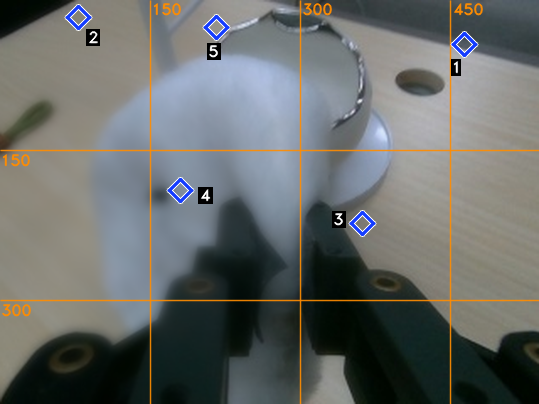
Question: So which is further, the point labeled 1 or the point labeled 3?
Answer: The point labeled 1 is further.

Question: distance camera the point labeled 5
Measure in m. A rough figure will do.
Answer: Roughly 0.51 m.

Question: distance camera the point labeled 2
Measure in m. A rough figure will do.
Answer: Estimated at 0.55 m.

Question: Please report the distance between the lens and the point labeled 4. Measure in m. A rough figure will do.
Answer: Looks like 0.12 m.

